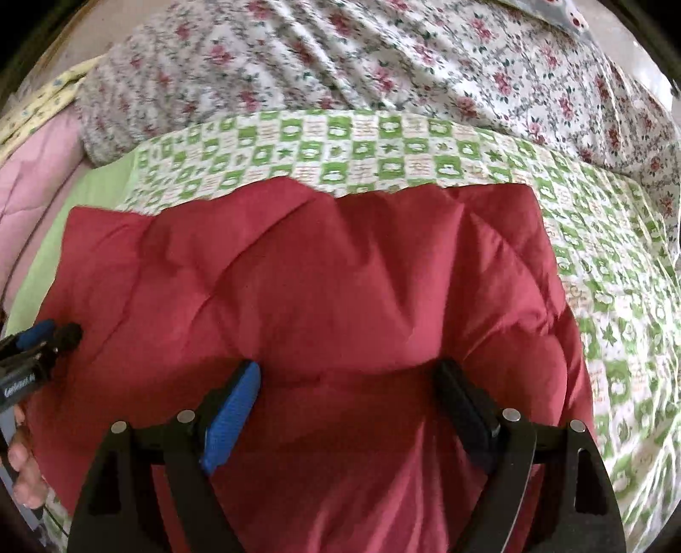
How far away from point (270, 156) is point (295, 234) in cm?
31.2

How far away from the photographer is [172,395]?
0.096m

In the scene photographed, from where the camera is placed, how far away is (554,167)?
0.992 feet

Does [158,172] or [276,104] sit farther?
[158,172]

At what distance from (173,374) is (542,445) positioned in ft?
0.492

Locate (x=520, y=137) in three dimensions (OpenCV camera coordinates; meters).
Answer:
(0.310, -0.273, 0.326)

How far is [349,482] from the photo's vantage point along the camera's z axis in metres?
0.076

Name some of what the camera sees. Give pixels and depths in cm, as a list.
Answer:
- red quilted garment (324, 281): 11.5 cm

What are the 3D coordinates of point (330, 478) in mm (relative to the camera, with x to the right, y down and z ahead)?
(-6, 69, 78)

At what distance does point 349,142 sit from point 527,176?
281 millimetres

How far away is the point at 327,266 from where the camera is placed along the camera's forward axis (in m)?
0.118

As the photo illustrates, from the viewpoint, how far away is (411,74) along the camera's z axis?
0.300 metres

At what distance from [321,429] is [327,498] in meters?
0.029

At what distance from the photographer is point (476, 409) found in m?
0.070

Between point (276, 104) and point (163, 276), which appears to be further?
point (276, 104)

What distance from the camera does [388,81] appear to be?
31.8 cm

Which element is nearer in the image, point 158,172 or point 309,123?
point 309,123

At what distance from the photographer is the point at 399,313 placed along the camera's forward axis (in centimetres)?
10.6
